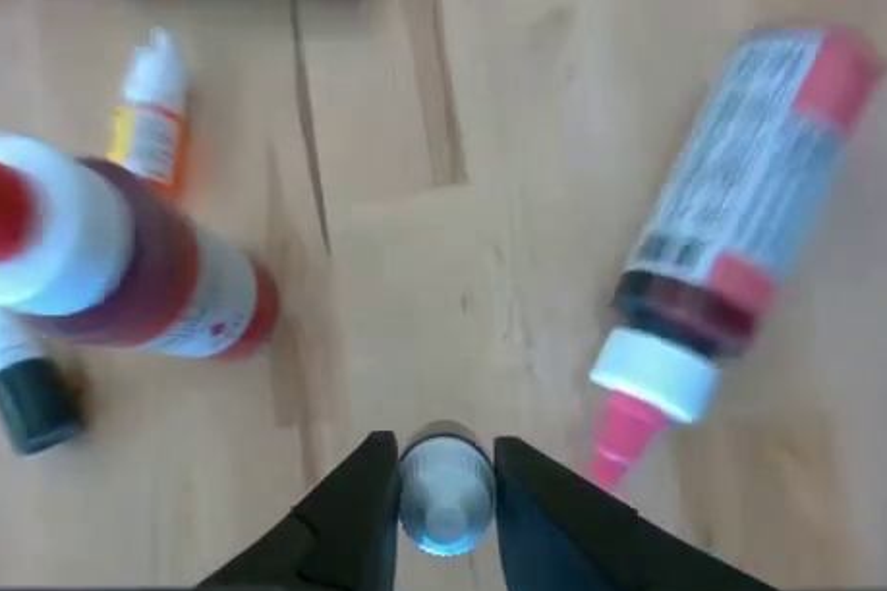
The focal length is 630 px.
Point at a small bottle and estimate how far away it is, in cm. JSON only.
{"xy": [744, 192], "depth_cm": 14.2}
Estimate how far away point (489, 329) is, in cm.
18.0
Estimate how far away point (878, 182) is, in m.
0.171
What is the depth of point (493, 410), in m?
0.179
